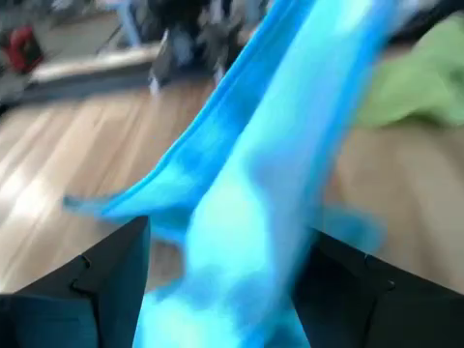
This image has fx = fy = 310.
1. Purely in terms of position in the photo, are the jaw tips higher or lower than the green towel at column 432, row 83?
Lower.
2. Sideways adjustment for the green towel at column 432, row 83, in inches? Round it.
9 in to the right.
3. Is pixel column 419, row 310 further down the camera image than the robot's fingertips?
Yes.
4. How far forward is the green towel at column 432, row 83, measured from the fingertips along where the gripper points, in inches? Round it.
9 in.
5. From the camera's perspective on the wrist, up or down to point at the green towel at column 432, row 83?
Up.
